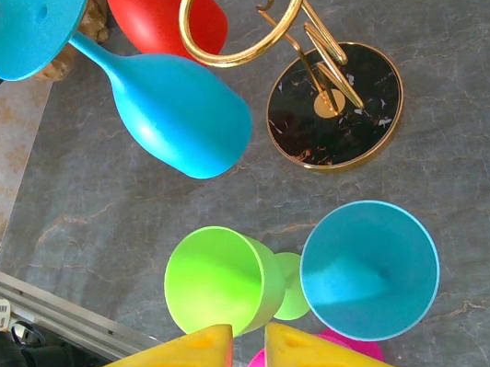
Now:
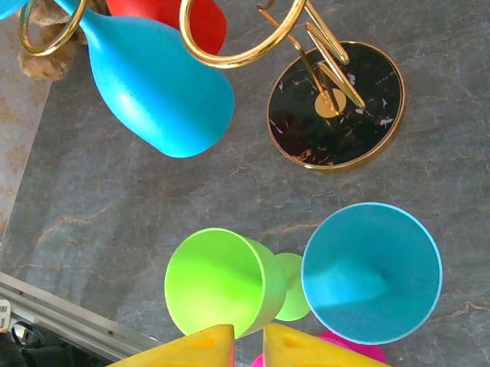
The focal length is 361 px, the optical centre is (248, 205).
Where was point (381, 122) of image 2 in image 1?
[380, 122]
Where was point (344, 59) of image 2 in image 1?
[343, 59]
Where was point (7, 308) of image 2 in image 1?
[7, 308]
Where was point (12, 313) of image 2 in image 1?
[12, 312]
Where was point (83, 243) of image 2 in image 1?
[83, 243]
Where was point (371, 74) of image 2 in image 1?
[370, 74]
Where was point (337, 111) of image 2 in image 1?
[336, 112]
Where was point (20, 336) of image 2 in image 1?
[20, 335]
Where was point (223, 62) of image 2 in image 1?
[222, 61]
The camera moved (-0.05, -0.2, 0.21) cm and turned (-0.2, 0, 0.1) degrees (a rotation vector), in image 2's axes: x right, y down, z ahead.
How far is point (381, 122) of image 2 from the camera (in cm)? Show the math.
Same point in image 1: (380, 122)
Lens distortion: small
Without the rotation = (380, 122) rotated by (0.2, 0, -0.1) degrees = (380, 120)
Disparity in y = 120 - 122 = -2 px, too small to triangulate
Depth by eye ≈ 37.8 cm
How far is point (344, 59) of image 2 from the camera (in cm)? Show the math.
Same point in image 1: (343, 59)
Lens distortion: small
Without the rotation = (343, 59) rotated by (0.2, 0, -0.1) degrees = (343, 57)
Disparity in y = 57 - 59 = -2 px, too small to triangulate
Depth by eye ≈ 23.3 cm
